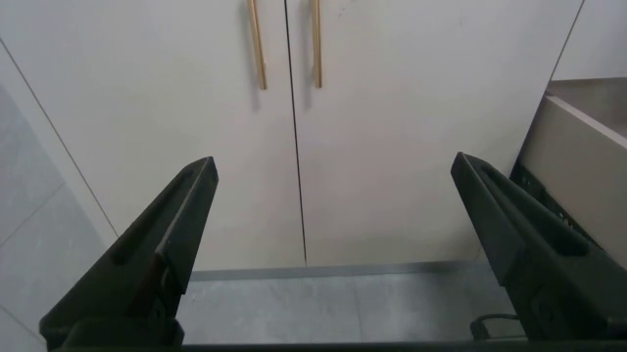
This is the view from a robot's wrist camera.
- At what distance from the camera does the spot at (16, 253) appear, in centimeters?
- 48.4cm
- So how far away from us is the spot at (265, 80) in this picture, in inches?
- 17.5in
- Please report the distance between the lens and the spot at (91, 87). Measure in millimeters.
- 470mm
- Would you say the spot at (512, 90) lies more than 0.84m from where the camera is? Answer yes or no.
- no
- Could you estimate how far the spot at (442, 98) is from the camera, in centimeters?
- 49.8cm
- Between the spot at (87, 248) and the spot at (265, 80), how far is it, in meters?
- 0.501m
